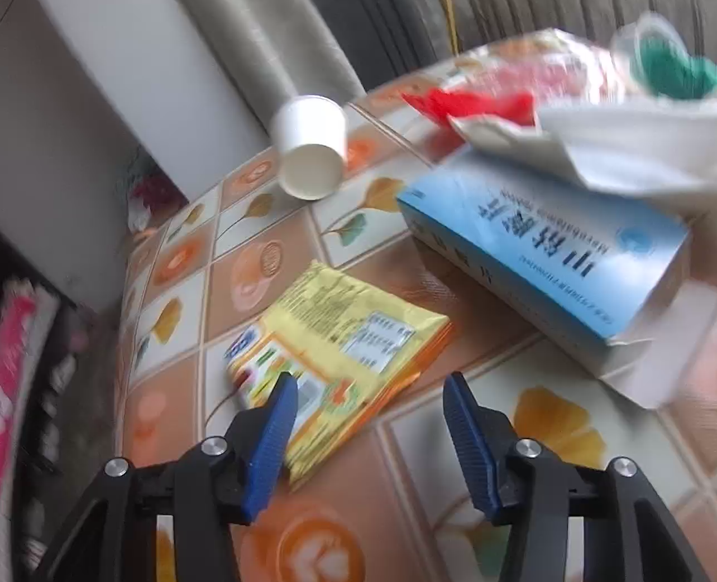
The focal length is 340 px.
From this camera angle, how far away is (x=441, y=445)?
0.381ft

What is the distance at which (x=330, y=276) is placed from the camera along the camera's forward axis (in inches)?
7.24

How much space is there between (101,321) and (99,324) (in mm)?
38

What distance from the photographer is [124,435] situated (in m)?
0.19

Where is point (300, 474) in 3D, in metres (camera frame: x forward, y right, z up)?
(0.120, -0.023, -0.072)

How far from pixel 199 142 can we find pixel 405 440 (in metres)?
0.87

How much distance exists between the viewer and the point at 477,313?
0.14 metres

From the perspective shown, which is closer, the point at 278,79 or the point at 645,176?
the point at 645,176

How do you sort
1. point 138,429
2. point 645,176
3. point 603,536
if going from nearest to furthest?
1. point 603,536
2. point 645,176
3. point 138,429

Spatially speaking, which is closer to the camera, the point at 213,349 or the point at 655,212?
the point at 655,212

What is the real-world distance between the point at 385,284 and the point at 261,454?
117 millimetres

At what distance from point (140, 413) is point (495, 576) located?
23.1cm

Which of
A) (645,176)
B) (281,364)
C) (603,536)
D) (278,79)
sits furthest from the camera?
(278,79)

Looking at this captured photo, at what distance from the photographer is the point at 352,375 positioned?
0.444ft

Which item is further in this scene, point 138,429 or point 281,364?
point 138,429

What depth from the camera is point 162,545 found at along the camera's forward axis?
0.403 ft

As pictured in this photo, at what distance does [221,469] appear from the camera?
71 mm

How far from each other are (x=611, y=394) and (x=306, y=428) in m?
0.12

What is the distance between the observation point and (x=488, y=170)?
15.1 cm

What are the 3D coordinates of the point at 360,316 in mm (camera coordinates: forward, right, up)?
(155, 1, -11)

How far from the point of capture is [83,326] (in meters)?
1.53

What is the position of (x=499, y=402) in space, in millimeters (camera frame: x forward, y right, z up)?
(116, 53, -42)

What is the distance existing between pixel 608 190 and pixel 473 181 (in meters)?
0.07
